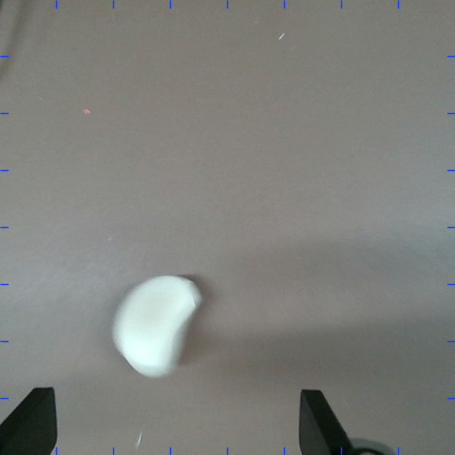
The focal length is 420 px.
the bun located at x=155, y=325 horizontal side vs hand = Left.
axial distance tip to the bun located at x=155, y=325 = 130 mm.
